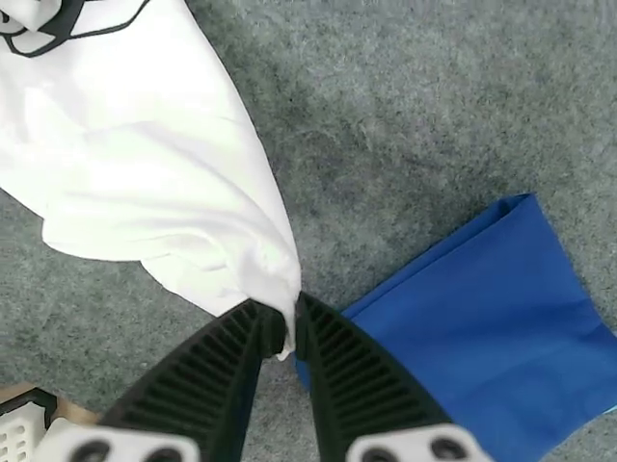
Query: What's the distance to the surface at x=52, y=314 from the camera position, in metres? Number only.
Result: 0.250
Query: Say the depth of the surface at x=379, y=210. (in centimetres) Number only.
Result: 26.9
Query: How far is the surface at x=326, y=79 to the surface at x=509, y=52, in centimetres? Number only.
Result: 11.2
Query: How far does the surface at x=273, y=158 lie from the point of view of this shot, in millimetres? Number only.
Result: 251
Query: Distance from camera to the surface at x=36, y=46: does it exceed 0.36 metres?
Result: no
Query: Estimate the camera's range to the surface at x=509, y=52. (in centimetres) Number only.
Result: 26.0
